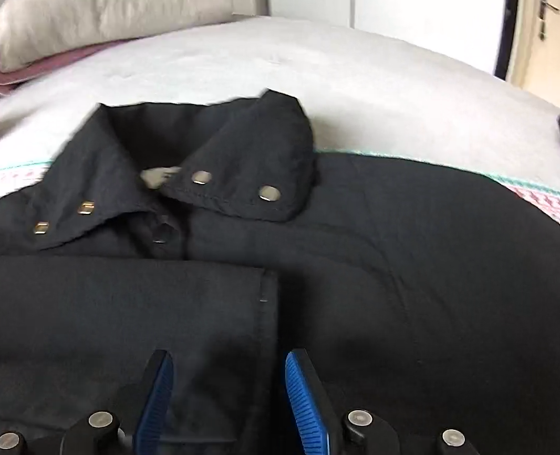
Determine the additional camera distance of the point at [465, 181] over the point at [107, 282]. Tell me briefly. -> The point at [465, 181] is 6.8 cm farther back.
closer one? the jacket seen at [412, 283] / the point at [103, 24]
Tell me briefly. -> The jacket seen at [412, 283] sits closer.
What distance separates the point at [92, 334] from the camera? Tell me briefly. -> Around 12.8 cm.
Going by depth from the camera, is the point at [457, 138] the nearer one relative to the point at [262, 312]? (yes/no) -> No
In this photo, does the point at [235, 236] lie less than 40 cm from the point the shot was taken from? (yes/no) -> Yes
